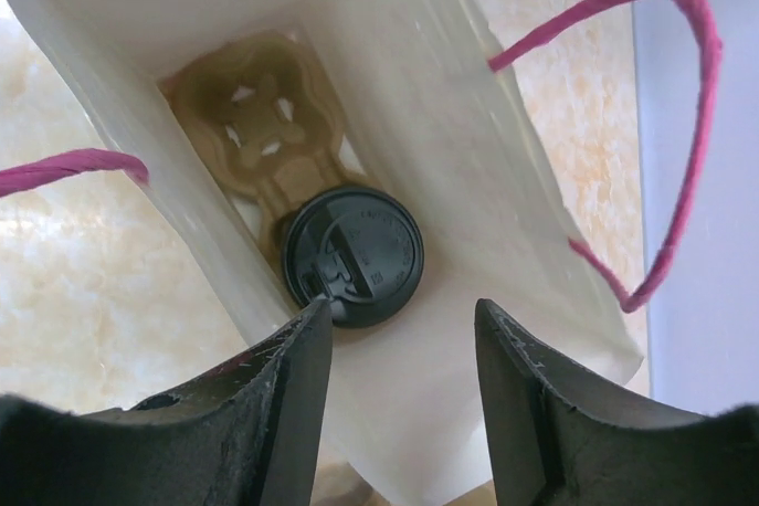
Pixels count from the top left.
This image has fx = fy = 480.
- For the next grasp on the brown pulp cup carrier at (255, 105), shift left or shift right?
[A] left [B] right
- A
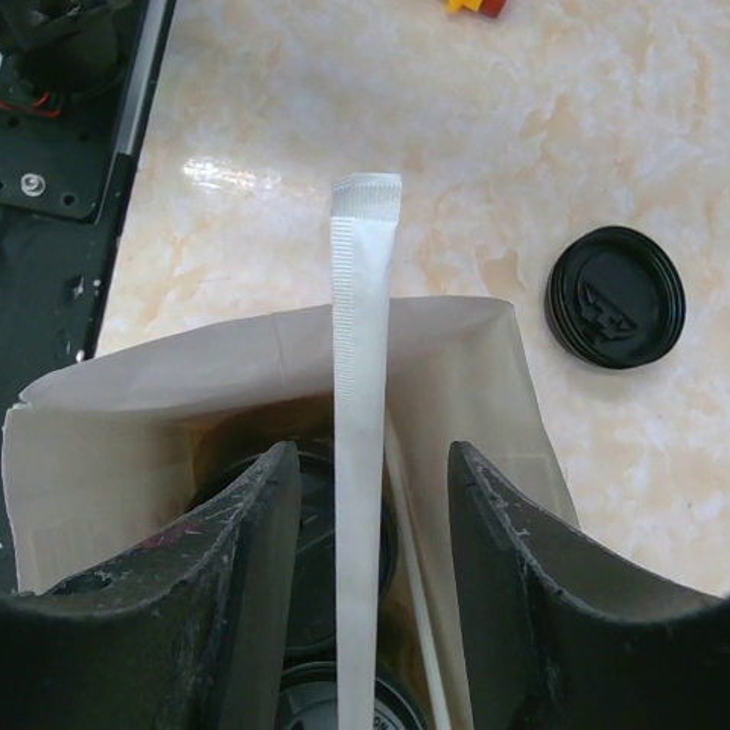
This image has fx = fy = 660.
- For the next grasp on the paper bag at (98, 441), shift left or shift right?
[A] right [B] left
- B
